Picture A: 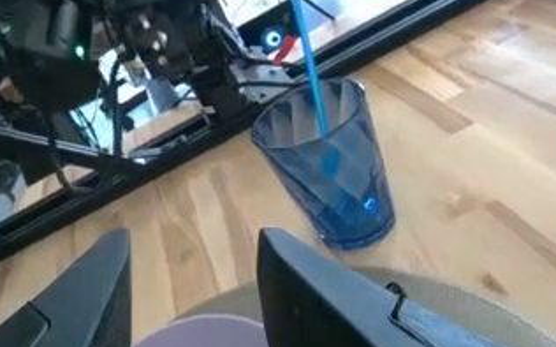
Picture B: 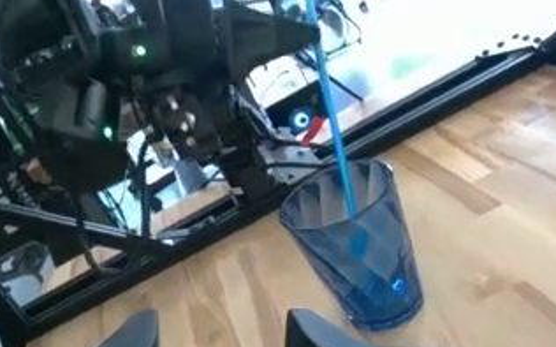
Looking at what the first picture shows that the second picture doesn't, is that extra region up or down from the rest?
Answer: Down.
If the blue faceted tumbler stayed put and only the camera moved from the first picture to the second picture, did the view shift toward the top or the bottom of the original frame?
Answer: The top.
